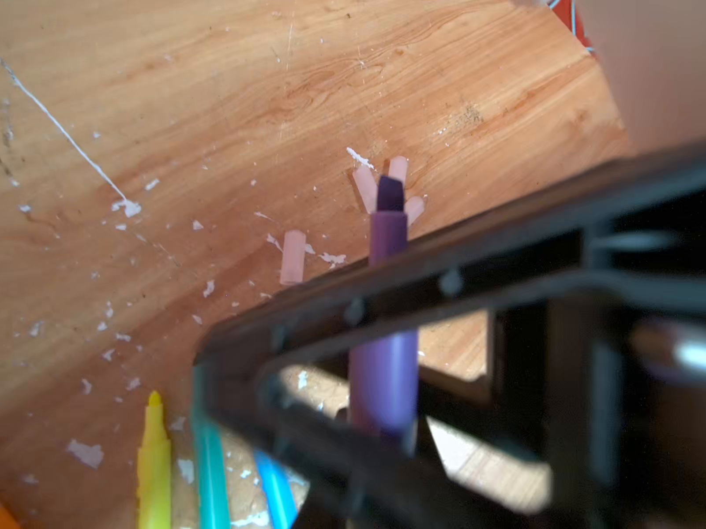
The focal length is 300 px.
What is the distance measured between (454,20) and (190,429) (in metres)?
0.452

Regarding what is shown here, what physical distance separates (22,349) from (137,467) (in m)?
0.091

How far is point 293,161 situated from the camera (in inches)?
9.76

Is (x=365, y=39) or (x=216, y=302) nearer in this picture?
(x=216, y=302)

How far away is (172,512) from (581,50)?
0.611m

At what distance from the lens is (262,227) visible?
0.229 metres

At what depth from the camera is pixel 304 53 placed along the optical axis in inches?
11.04

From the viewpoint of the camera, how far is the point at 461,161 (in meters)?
0.283

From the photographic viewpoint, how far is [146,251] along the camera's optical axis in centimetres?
20.9

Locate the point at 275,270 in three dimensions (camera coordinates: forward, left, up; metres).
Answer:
(0.221, 0.056, -0.003)

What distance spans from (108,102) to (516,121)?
37.4 centimetres

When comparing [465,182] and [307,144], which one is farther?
[465,182]

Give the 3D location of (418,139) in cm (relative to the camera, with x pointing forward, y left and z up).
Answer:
(28.0, -6.4, 11.4)

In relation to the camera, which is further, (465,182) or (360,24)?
(360,24)

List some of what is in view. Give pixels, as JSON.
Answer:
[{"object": "purple pen", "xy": [385, 379]}]

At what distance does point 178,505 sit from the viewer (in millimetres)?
178

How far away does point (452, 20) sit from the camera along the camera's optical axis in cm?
33.7

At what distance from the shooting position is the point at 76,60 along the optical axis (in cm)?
23.5
